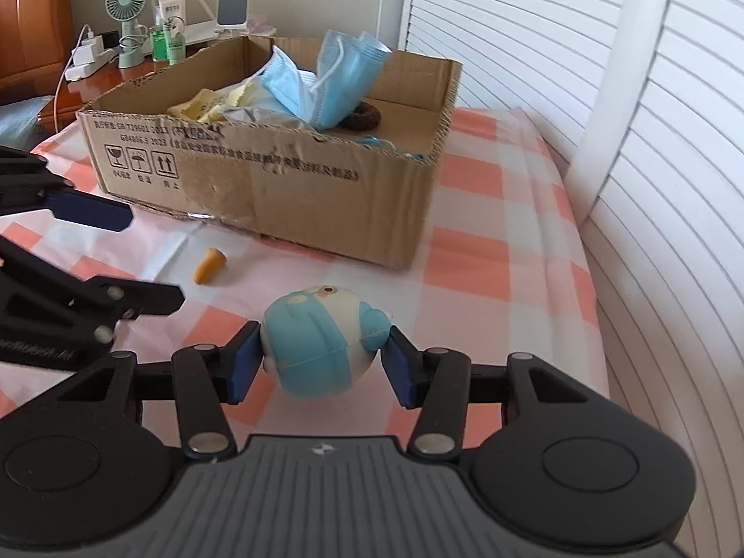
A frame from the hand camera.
<question>For the round blue plush toy @ (323,337), is its width over 0.96 inches?
a) Yes
b) No</question>
<answer>a) Yes</answer>
<question>Tell which is farther away: the cardboard box @ (331,193) or the round blue plush toy @ (323,337).
a) the round blue plush toy
b) the cardboard box</question>
<answer>b) the cardboard box</answer>
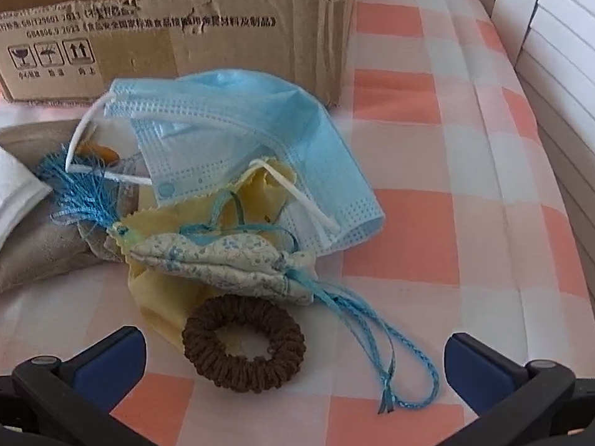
<question>For the brown scrunchie @ (241,374), is its width over 5 inches?
a) No
b) Yes</question>
<answer>a) No</answer>
<question>Tell which is farther away: the grey cloth @ (40,250) or the brown scrunchie @ (241,374).
a) the grey cloth
b) the brown scrunchie</question>
<answer>a) the grey cloth</answer>
